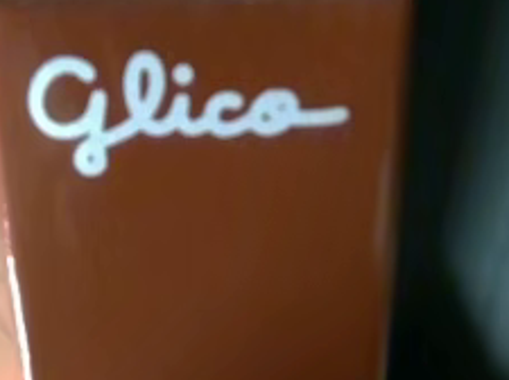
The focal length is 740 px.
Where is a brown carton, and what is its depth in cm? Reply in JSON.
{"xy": [193, 82], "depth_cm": 5.0}
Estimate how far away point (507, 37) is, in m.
0.168
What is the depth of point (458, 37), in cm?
17.8
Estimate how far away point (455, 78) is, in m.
0.181
